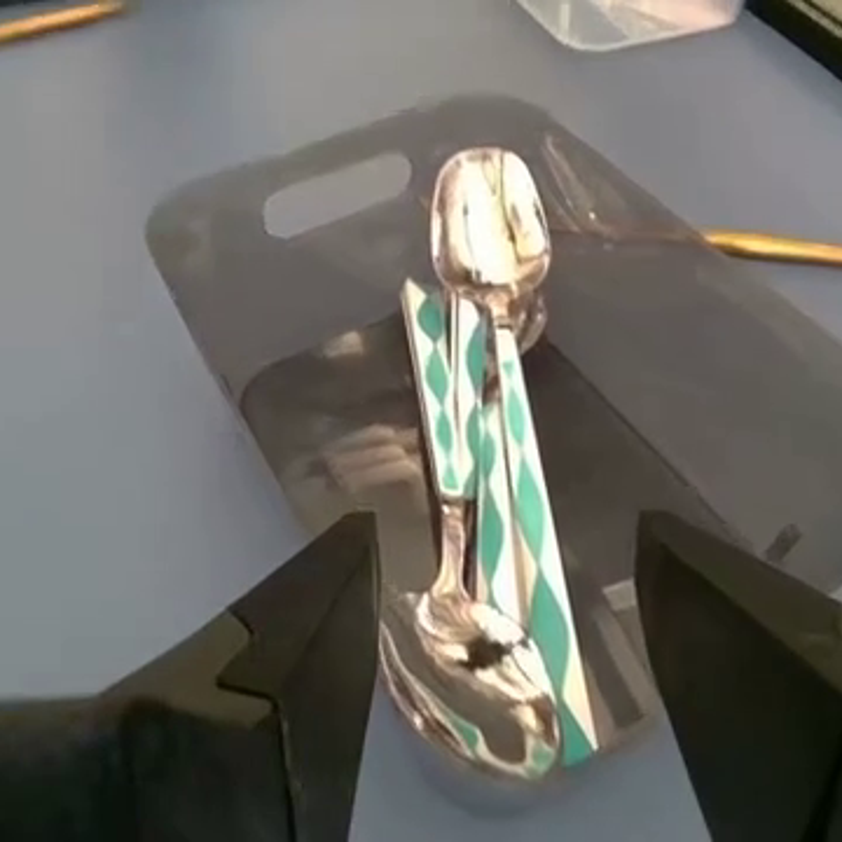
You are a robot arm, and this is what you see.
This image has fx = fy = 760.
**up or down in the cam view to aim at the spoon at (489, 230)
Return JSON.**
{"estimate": "up"}

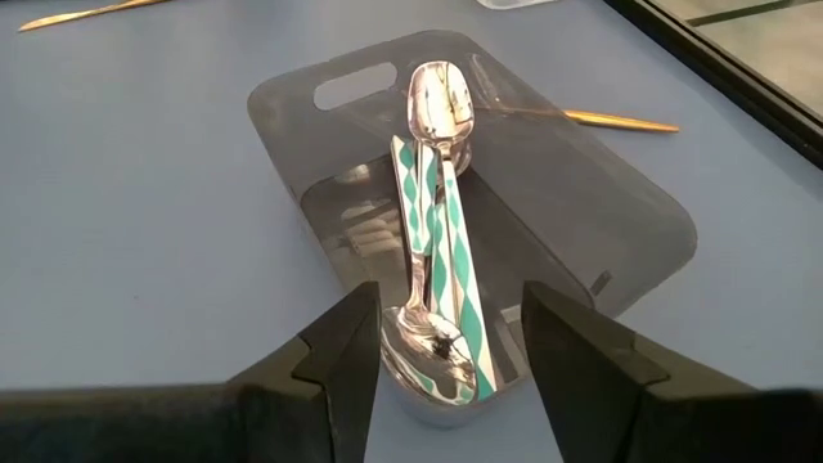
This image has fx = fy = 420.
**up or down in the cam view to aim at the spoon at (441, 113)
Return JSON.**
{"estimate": "up"}

